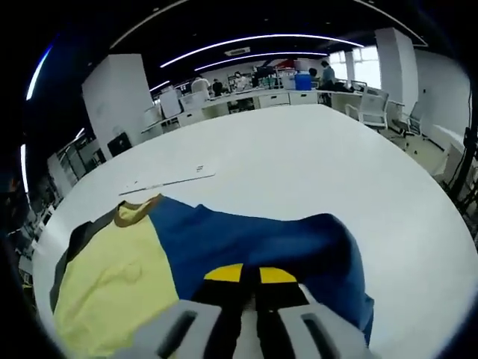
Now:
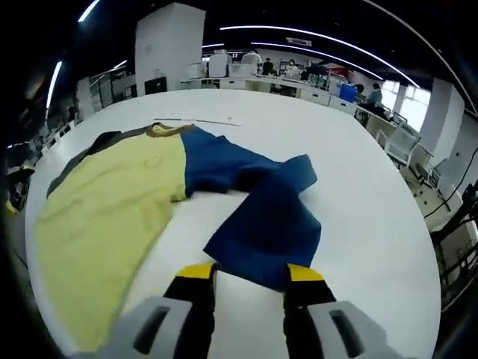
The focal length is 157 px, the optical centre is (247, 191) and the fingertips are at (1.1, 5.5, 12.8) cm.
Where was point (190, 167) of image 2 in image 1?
[177, 271]
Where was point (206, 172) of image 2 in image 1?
[202, 273]
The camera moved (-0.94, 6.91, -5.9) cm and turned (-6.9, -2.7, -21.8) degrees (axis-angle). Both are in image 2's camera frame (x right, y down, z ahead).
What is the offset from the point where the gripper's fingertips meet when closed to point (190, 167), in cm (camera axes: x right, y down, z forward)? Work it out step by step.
Match in image 1: (177, 271)
Lens distortion: too large to triangulate
Depth ≈ 20.7 cm
Right of the camera ≈ -8.0 cm
Down from the camera ≈ -3.4 cm
From the fingertips = (right, down, depth) − fingertips = (-8.0, -3.4, 20.7) − (1.1, 5.5, 12.8) = (-9.1, -8.9, 7.9) cm
Between the fingers? no
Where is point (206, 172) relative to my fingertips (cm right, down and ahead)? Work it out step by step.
Match in image 1: (202, 273)
Lens distortion: too large to triangulate
Depth ≈ 19.8 cm
Right of the camera ≈ -5.3 cm
Down from the camera ≈ -2.5 cm
From the fingertips = (right, down, depth) − fingertips = (-5.3, -2.5, 19.8) − (1.1, 5.5, 12.8) = (-6.4, -8.0, 7.0) cm
Between the fingers? no
